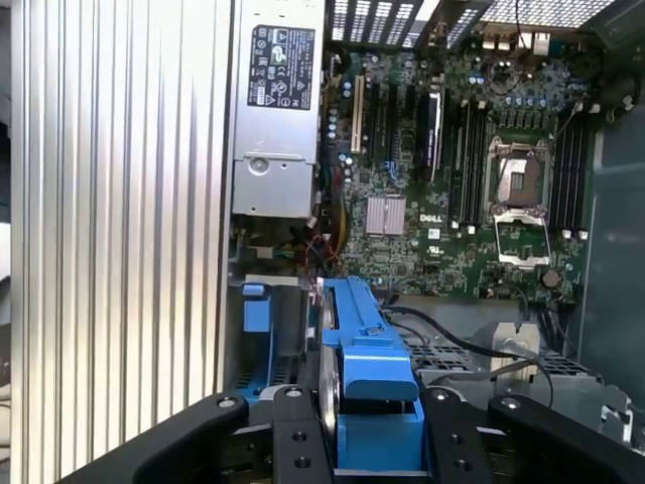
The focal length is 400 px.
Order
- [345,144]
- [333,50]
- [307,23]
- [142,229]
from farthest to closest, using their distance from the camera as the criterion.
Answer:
1. [142,229]
2. [345,144]
3. [333,50]
4. [307,23]

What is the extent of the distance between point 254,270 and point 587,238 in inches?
15.92

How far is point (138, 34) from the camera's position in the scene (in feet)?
1.59

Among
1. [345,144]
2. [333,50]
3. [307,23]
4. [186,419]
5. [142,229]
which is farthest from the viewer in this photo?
[142,229]

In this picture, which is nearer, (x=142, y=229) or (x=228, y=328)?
(x=228, y=328)

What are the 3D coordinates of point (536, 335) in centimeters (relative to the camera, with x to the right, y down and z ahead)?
(21.9, 9.0, 40.4)

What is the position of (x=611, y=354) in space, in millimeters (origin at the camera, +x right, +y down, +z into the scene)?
(317, 117, 432)

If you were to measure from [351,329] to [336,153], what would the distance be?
0.36 meters

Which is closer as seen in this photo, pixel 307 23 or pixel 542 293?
pixel 307 23

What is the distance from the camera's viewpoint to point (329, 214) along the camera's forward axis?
17.33 inches

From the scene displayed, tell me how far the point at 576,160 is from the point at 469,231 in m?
0.16

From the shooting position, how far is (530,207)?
1.570 feet

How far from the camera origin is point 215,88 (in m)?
0.49

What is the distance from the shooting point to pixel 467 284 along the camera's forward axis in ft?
1.60

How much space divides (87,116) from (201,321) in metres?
0.29

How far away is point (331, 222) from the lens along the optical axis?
1.390 feet

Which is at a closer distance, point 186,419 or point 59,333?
point 186,419

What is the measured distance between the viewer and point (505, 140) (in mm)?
475

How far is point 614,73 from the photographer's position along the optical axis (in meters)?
0.45

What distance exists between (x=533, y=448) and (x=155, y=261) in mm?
483

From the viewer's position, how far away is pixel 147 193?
49.9cm

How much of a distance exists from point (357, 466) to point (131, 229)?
47.8 cm

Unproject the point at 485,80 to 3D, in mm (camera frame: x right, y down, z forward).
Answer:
(193, -198, 468)
